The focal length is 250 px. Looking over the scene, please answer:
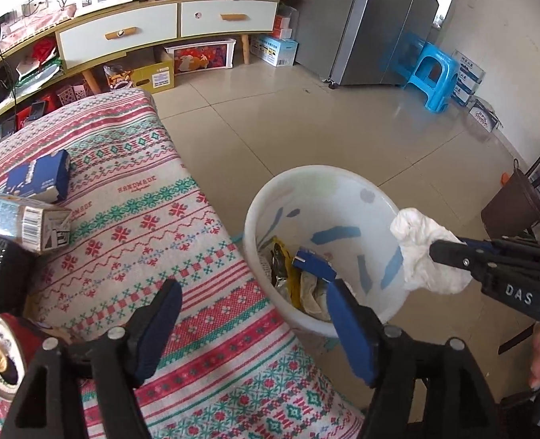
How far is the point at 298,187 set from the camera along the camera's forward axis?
28.4cm

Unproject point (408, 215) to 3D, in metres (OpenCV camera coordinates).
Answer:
(0.117, -0.004, 0.183)

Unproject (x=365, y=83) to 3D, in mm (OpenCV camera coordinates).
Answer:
(543, -753, 1143)

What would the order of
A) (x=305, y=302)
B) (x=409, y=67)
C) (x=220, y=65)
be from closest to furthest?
(x=305, y=302) → (x=220, y=65) → (x=409, y=67)

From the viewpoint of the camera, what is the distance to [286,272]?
0.336 m

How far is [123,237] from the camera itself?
0.581 ft

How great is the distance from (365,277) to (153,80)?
97.8cm

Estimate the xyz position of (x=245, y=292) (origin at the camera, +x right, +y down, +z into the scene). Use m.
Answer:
(-0.018, 0.055, 0.180)

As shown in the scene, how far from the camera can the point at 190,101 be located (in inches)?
32.41

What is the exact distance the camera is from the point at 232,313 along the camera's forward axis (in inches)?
6.67

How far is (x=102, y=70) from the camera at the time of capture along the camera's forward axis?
67.8cm

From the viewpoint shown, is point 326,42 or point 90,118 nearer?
point 90,118

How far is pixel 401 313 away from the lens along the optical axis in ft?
1.724

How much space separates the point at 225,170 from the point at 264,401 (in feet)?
1.957

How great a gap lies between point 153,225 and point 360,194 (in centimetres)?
23.3

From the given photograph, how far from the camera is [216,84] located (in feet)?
3.036

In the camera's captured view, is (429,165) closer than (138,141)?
No

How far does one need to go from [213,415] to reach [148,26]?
3.551 feet

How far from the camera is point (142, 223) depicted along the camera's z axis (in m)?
0.190

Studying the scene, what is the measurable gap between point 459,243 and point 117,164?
321mm

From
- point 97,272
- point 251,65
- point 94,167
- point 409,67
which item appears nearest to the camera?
point 97,272

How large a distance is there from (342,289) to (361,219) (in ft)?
0.751
